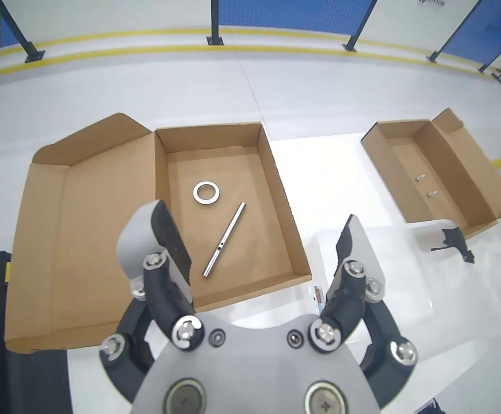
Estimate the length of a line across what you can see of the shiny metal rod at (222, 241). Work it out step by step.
Physical size ≈ 15.9 cm
Edges: (204, 277), (244, 202)
Size in pixels = √((244 - 204)² + (277 - 202)²) = 85 px
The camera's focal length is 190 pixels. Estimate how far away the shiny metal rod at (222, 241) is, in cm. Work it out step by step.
Distance from the camera = focal length · physical size / size in pixels = 190 · 15.9 / 85 = 35.5 cm
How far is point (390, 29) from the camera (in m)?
1.747
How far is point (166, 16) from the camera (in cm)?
126.1
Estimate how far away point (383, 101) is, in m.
1.545
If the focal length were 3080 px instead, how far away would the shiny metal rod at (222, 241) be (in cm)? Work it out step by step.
Distance from the camera = focal length · physical size / size in pixels = 3080 · 15.9 / 85 = 576.1 cm
